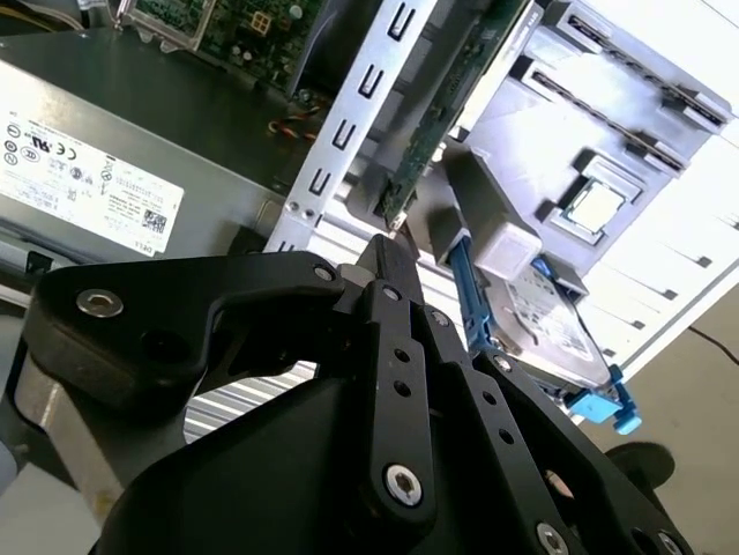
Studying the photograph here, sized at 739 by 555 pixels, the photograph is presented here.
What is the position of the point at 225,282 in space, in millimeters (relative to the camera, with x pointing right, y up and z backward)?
(-28, -1, -90)

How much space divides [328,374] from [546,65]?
0.295m

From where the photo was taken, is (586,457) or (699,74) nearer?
(586,457)

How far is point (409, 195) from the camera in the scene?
28.4 centimetres

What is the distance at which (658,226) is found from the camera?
0.382 m

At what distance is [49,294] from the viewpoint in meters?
0.067

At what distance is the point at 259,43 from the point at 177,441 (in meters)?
0.297

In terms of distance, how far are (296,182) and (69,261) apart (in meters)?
0.124

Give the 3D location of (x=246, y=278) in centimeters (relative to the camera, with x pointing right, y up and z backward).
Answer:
(-2.5, 0.0, -9.5)

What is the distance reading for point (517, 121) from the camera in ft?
1.094

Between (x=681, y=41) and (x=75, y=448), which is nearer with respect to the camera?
(x=75, y=448)

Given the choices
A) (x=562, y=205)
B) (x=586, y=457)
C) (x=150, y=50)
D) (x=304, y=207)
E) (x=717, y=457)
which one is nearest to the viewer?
(x=586, y=457)

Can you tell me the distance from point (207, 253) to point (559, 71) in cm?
26.4

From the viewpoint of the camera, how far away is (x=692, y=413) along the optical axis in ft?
5.451

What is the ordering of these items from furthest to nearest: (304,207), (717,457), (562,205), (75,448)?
(717,457) > (562,205) > (304,207) > (75,448)

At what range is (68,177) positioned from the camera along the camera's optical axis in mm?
205

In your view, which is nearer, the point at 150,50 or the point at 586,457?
the point at 586,457

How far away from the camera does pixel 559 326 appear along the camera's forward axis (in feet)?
1.033

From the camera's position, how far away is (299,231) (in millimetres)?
200

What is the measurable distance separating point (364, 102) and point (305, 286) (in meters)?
0.097

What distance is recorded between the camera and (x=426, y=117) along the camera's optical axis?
0.311 meters

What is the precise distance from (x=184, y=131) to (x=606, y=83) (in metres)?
0.283

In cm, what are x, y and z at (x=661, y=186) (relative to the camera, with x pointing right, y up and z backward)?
(23.2, 7.1, -35.8)
